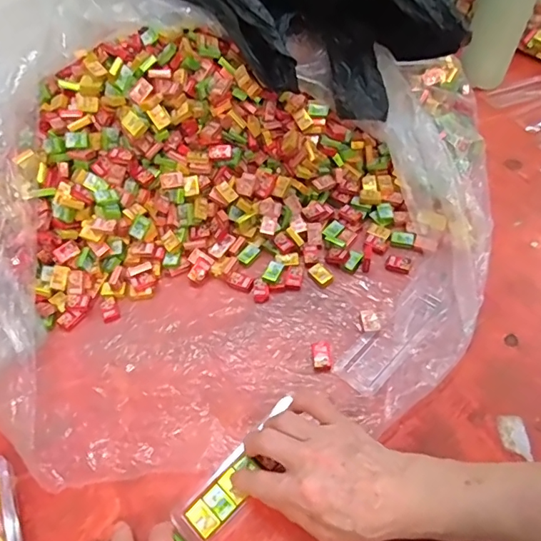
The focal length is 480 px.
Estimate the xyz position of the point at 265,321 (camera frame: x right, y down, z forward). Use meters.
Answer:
(-0.005, 0.053, 0.501)

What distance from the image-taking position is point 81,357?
0.482m

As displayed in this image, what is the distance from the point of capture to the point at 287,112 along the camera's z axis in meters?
0.579

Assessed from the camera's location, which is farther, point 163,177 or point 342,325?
point 163,177

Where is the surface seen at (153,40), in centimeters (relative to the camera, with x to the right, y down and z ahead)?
(-13.5, -26.6, 55.8)

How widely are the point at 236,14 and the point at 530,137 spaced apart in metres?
0.430

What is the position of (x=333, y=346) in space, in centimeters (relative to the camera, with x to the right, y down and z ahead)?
(6.2, 7.5, 47.7)

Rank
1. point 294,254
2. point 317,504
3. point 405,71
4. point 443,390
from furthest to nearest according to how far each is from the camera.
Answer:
point 405,71, point 294,254, point 443,390, point 317,504

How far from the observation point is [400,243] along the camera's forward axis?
55.0cm

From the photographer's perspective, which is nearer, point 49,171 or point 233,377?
point 233,377

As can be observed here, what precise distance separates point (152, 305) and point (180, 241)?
0.079m

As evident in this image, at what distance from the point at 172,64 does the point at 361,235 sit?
0.952ft

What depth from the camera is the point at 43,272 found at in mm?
518

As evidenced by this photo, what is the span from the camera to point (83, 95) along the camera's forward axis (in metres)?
0.555

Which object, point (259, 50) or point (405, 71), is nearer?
point (259, 50)

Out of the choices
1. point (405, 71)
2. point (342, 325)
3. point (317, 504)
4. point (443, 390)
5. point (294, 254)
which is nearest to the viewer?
point (317, 504)

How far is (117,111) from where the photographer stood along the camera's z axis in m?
0.541

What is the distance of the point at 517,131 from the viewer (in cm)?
66.4

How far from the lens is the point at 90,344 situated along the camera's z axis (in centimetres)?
49.1

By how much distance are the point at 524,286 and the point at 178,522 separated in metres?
0.412

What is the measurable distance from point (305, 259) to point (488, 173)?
0.915 feet

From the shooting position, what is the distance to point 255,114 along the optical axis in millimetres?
569

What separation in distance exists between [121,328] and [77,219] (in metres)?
0.133
